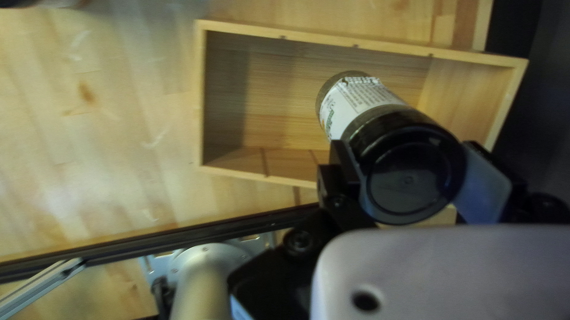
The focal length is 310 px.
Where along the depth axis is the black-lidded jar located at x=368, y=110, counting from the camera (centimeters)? around 16.6 centimeters
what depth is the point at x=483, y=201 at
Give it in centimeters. around 13.6 centimeters
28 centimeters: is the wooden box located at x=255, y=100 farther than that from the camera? yep
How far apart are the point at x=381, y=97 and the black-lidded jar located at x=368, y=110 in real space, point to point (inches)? around 0.8 inches
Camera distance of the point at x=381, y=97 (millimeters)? around 179 millimeters
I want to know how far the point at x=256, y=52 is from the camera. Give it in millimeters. around 336 millimeters
